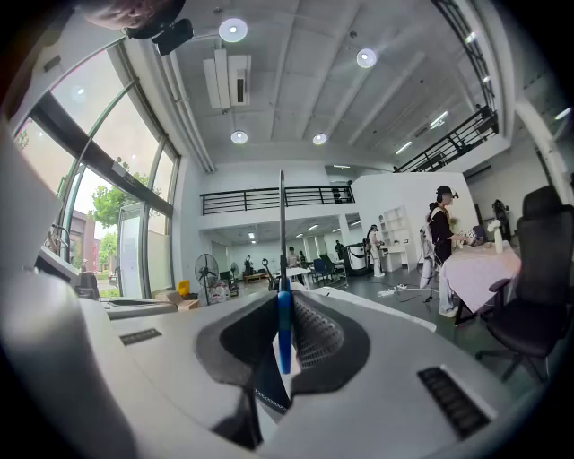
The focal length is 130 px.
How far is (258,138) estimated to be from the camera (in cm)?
477.2

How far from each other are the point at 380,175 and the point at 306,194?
2656 millimetres

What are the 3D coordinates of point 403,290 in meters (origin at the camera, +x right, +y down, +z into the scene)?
(2.173, 1.206, 1.962)

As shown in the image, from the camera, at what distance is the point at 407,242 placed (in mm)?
3056

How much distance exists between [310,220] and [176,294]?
4927 millimetres

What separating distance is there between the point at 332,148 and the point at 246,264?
23.472 feet

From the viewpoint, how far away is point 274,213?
4.55 metres

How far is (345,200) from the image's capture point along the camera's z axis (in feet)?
17.67

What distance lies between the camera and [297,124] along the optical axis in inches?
175.07

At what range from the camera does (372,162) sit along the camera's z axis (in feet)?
19.21

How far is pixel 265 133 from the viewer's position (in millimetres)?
4566

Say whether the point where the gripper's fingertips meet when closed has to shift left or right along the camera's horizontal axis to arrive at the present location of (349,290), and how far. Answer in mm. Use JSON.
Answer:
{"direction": "right", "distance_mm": 1438}

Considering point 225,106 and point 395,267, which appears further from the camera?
point 395,267

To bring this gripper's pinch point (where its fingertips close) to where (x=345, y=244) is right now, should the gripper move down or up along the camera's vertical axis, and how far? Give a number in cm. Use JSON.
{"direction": "down", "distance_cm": 60.7}

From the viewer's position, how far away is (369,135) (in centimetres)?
482.4

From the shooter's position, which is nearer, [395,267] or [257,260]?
[395,267]

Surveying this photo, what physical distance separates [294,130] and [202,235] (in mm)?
5222

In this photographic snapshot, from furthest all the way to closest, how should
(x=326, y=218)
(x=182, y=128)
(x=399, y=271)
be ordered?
1. (x=326, y=218)
2. (x=399, y=271)
3. (x=182, y=128)

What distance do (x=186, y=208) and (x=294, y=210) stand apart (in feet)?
11.03

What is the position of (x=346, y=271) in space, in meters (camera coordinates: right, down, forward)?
(1.885, 1.450, 4.061)

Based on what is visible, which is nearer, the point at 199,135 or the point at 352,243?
the point at 199,135

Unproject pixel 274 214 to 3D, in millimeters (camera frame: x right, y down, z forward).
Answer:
(-456, -398, 4537)

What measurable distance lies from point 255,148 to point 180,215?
3.81 meters

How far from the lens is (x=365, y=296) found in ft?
7.54

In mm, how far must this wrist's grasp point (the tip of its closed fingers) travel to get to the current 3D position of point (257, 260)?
7457

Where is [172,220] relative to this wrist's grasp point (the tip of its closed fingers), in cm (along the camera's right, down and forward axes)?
(-290.4, -21.3, 268.5)

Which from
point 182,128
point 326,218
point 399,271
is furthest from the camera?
point 326,218
